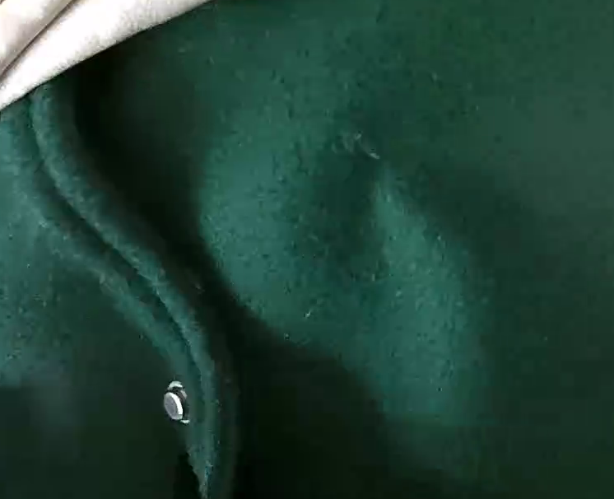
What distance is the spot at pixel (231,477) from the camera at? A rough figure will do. about 8 cm
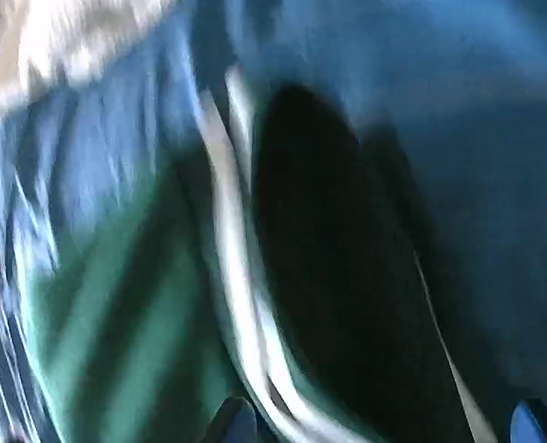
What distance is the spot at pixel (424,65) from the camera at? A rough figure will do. about 22 cm
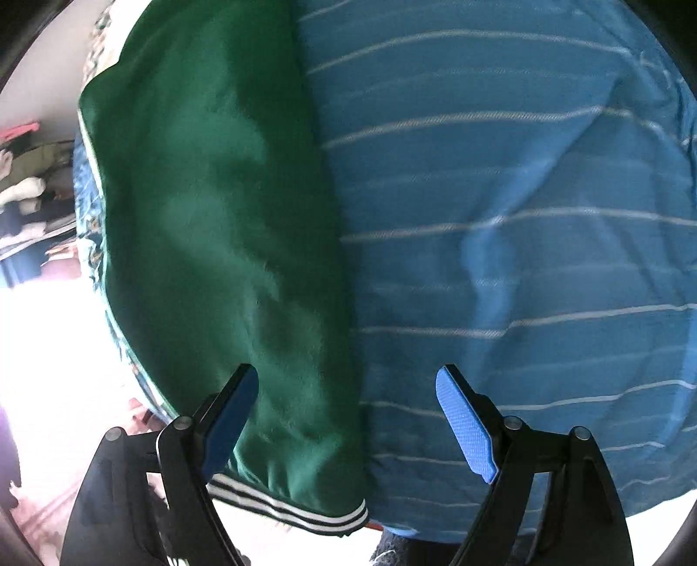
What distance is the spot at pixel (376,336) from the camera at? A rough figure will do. about 19 cm
